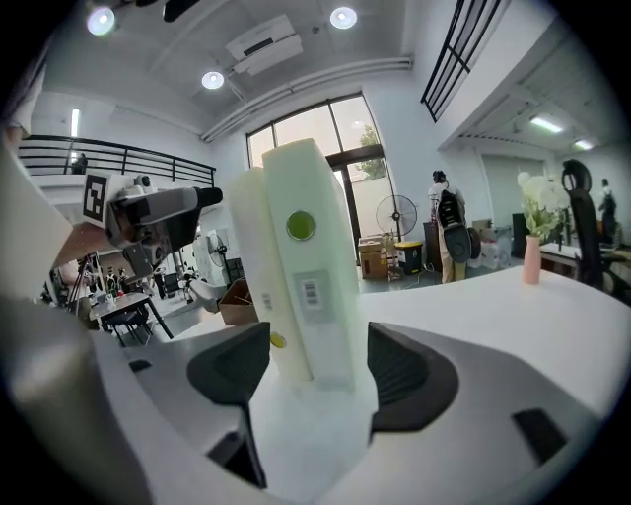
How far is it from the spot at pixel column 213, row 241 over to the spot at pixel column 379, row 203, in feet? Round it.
15 ft

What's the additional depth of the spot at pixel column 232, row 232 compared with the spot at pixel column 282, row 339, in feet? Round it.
12 ft

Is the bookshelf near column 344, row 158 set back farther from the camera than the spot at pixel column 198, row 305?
I can't see the bookshelf here.

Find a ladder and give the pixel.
There isn't a ladder in this view.

